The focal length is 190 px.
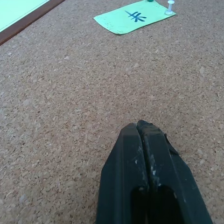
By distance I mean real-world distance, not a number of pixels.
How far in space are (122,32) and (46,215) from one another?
0.524 feet

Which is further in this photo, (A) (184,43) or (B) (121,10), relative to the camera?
(B) (121,10)

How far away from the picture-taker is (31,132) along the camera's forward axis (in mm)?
116

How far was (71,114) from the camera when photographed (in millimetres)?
121

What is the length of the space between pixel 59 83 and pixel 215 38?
13.9cm

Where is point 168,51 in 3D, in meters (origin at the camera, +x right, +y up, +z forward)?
(0.047, 0.050, 0.151)

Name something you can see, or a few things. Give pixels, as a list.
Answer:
- white pushpin (170, 5)

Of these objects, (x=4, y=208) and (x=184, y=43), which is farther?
(x=184, y=43)

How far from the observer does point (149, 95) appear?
4.85 inches

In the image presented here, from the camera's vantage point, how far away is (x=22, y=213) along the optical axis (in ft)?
0.287

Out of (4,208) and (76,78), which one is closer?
(4,208)

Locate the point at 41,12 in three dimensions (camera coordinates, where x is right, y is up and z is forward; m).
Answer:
(-0.084, 0.120, 0.225)

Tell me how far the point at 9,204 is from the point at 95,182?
0.140 ft

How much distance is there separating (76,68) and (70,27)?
7.2cm

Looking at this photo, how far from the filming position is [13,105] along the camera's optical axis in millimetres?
132

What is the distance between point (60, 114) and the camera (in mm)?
122

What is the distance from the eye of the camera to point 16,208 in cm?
8.9

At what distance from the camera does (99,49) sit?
163 millimetres
